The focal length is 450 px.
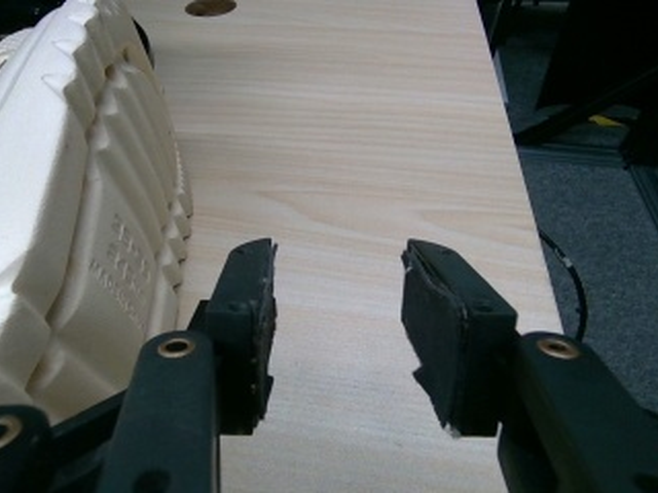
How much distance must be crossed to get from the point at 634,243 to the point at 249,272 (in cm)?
130.1

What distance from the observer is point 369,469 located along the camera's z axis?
153 mm

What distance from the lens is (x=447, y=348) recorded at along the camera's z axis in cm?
8.1

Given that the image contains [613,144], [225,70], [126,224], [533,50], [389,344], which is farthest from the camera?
[533,50]

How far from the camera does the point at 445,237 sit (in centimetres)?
22.7

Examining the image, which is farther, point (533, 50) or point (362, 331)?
point (533, 50)

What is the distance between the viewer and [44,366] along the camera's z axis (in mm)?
97

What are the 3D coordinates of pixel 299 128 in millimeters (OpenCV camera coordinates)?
(-20, -77, 289)

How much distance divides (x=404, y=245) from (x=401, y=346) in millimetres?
56

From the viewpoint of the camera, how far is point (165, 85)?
0.325 metres

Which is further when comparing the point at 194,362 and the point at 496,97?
the point at 496,97

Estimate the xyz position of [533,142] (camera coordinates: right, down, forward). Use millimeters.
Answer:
(621, -317, 1402)

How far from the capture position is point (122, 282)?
13.3cm

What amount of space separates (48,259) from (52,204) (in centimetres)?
1.3

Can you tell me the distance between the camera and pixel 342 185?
25.2 cm

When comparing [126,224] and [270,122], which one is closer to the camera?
[126,224]

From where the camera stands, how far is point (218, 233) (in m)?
0.225

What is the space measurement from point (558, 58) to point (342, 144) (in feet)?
4.242

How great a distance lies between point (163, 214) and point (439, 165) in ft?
0.523

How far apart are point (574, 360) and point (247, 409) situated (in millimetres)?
52

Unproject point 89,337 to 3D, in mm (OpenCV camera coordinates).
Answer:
(-63, 24, 113)

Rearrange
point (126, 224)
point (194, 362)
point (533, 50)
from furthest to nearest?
1. point (533, 50)
2. point (126, 224)
3. point (194, 362)

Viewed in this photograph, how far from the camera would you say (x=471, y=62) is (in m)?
0.352
